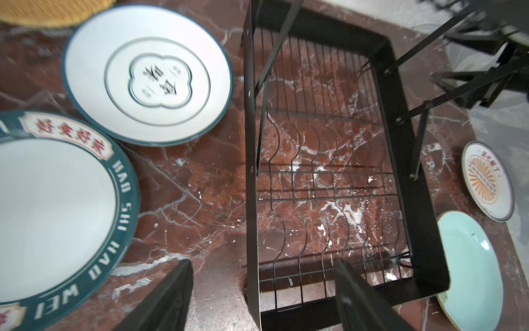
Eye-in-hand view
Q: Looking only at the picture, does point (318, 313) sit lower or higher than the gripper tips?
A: Lower
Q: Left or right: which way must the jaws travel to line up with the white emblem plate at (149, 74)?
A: Left
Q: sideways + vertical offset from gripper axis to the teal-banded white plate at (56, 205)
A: Left by 0.221 meters; down by 0.038 meters
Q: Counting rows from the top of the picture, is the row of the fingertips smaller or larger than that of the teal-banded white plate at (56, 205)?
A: Larger
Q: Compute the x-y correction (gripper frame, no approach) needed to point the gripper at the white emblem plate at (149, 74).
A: Left by 0.160 meters; up by 0.076 meters
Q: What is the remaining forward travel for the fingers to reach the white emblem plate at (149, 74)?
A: About 0.225 meters
